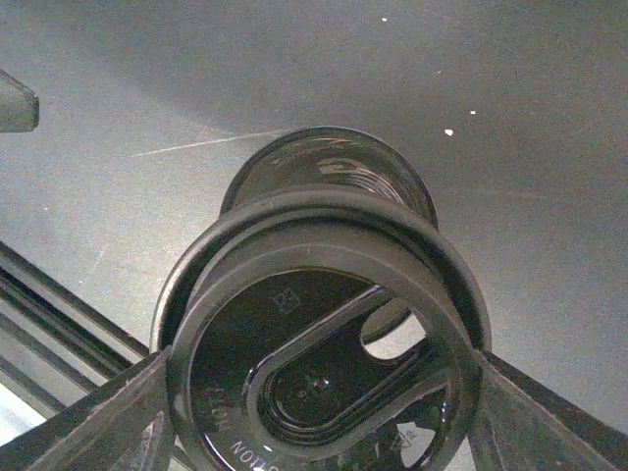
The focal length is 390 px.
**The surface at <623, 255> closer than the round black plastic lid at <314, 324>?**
nope

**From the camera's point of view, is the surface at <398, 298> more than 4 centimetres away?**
yep

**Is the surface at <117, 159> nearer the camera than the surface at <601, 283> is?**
nope

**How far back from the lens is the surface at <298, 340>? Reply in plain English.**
The distance between the lens and the surface at <298, 340> is 8.4 centimetres.

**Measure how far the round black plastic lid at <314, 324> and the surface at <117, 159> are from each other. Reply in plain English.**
The segment joining the round black plastic lid at <314, 324> and the surface at <117, 159> has a length of 24.4 centimetres.

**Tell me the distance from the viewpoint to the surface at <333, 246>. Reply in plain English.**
Seen from the camera, the surface at <333, 246> lies at a depth of 7.9 centimetres.

